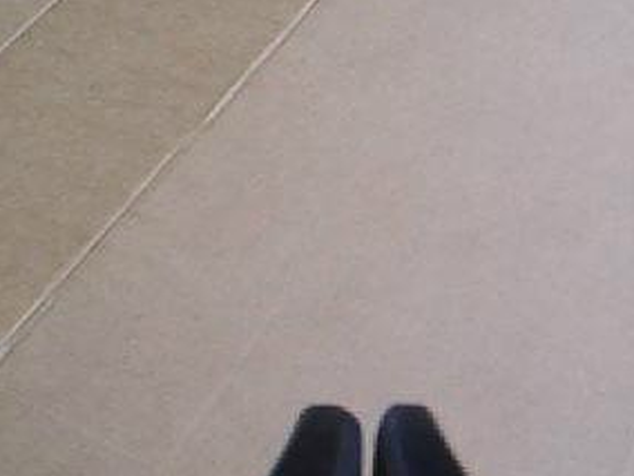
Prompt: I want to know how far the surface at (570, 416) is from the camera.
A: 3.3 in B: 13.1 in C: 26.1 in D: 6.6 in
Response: B

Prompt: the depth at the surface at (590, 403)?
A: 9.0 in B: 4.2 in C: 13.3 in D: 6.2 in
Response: C

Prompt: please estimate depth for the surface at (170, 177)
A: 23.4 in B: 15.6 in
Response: B

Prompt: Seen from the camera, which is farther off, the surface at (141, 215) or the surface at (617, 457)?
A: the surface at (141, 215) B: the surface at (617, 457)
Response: A

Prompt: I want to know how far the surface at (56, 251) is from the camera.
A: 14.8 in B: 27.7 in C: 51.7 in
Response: A

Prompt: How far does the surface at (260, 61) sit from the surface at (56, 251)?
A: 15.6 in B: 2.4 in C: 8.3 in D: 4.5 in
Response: D

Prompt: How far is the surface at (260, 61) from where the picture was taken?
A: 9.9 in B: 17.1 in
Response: B

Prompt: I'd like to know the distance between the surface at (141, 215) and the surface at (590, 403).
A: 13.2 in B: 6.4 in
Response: B

